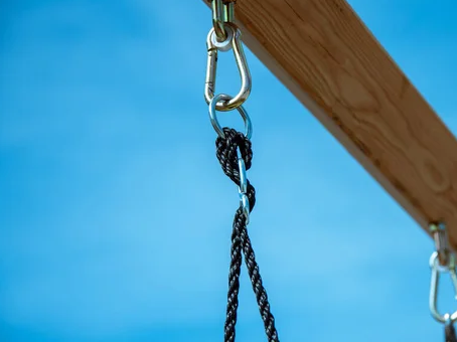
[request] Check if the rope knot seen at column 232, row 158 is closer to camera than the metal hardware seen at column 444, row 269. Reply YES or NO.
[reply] YES
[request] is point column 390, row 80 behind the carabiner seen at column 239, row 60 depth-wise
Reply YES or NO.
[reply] YES
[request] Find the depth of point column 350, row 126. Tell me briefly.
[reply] 1.39 m or so.
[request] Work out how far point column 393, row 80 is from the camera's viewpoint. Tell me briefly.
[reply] Depth: 1.42 m.
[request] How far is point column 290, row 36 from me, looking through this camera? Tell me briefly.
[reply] Roughly 1.27 m.
